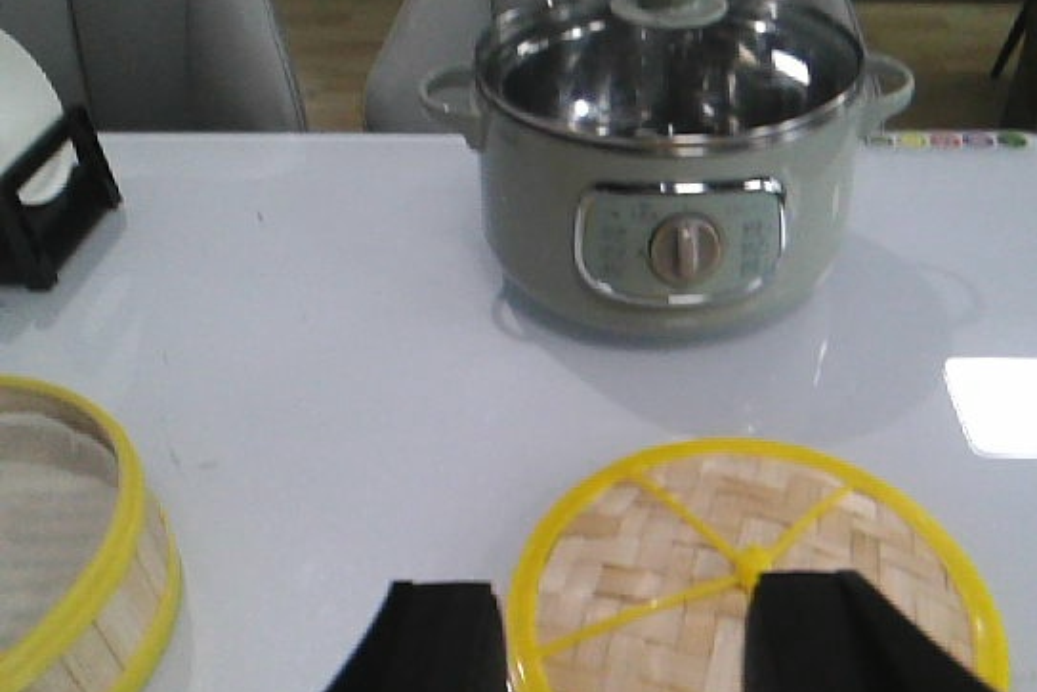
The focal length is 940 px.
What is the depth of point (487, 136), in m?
0.56
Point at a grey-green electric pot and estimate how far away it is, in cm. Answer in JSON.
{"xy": [600, 163], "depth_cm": 50.2}
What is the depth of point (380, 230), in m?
0.70
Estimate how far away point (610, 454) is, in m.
0.52
